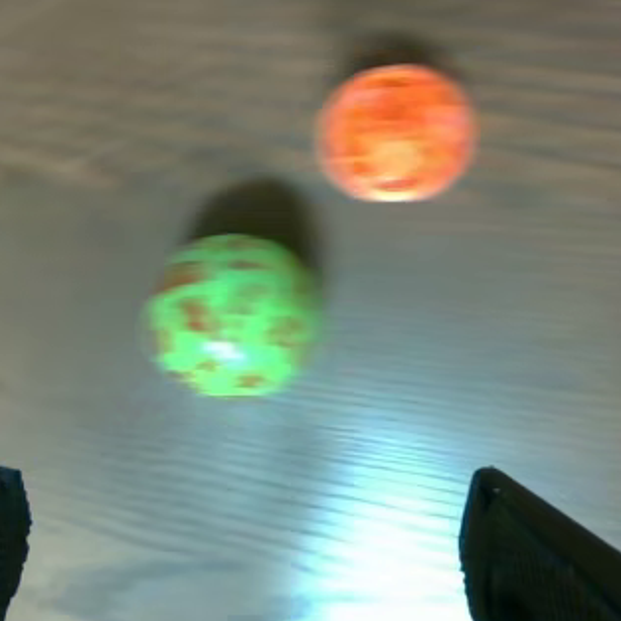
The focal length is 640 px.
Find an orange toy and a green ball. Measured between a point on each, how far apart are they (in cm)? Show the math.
Orange toy: at (396, 119), depth ≈ 24.5 cm
Green ball: at (234, 311), depth ≈ 23.0 cm
Gap in the image plane ≈ 9.5 cm
Depth gap = 24.5 − 23.0 = 1.5 cm
Total distance = √(gap in the image plane² + depth gap²) = √(9.5² + 1.5²) = 9.6 cm
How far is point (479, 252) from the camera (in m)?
0.272
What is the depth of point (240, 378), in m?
0.238
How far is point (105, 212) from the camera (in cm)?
30.3
